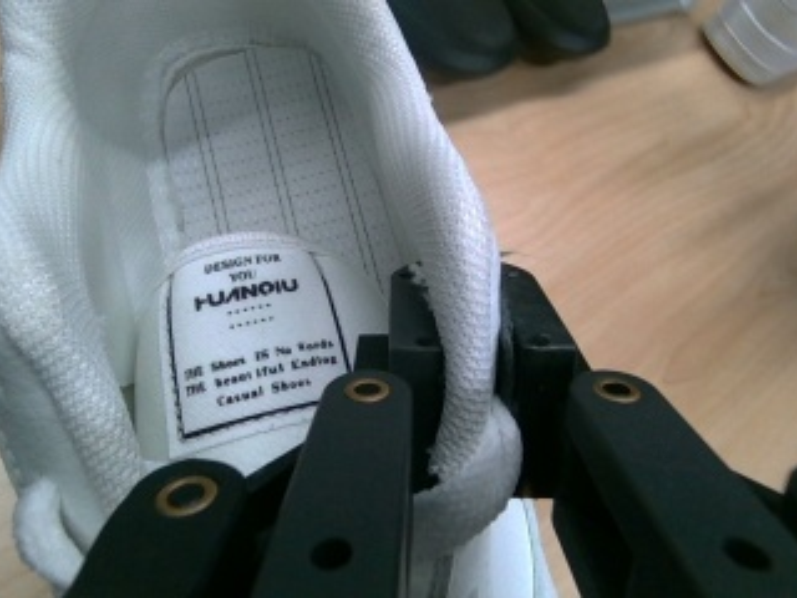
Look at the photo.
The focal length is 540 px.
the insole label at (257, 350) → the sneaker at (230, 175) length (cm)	6
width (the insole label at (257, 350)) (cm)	4
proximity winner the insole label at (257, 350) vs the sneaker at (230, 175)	insole label
